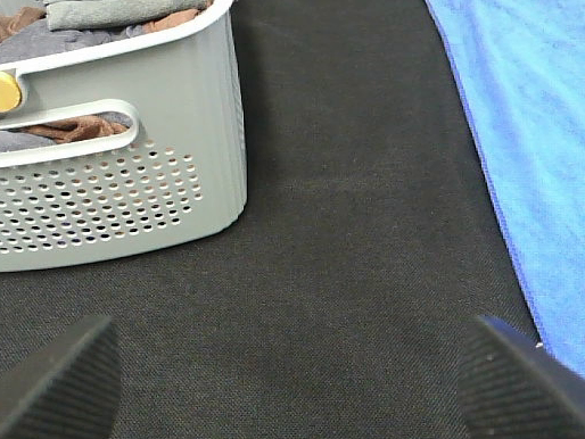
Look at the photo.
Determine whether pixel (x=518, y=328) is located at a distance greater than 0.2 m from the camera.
yep
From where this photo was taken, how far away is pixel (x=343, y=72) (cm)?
57.7 cm
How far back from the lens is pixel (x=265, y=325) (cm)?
40.0 cm
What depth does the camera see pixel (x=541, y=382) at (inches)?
3.6 in
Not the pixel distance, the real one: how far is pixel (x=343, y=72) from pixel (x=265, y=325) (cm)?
29.7 cm
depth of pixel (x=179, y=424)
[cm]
36.0 cm
